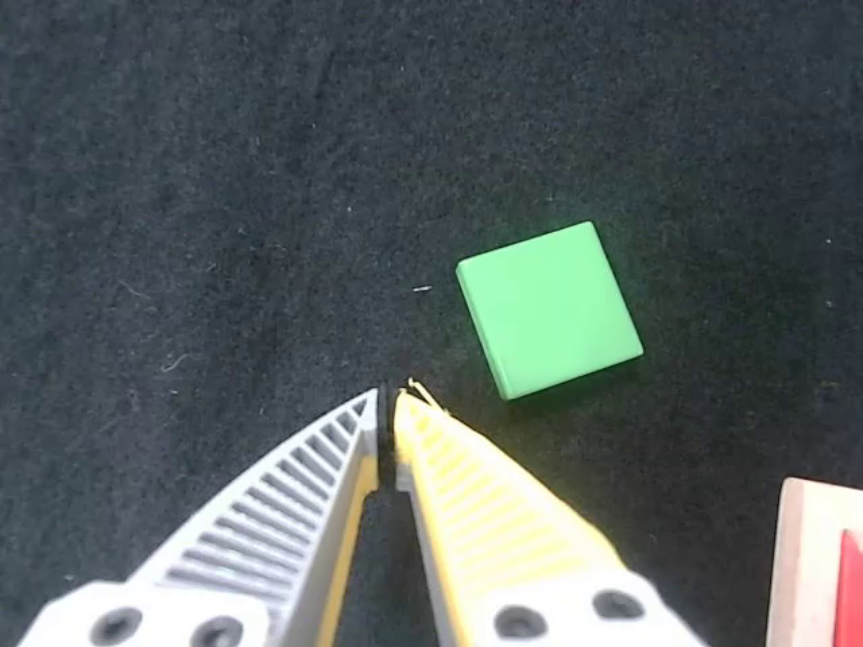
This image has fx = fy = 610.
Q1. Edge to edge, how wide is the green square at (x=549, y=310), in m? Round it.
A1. 0.04 m

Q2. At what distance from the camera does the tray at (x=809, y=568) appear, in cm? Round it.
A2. 14 cm

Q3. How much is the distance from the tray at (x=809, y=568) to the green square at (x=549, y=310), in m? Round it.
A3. 0.08 m

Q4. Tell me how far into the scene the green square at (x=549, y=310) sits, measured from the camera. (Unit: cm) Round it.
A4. 14 cm

